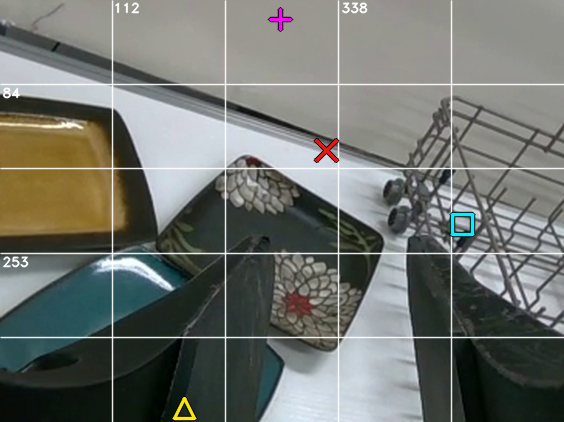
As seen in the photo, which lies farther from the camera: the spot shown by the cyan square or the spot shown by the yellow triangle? The spot shown by the cyan square.
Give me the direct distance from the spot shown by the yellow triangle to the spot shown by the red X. 73.3 centimeters.
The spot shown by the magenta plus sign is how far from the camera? 72.7 centimeters.
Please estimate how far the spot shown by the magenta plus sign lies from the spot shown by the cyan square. 35.6 centimeters.
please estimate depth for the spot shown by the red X 80.2 centimeters.
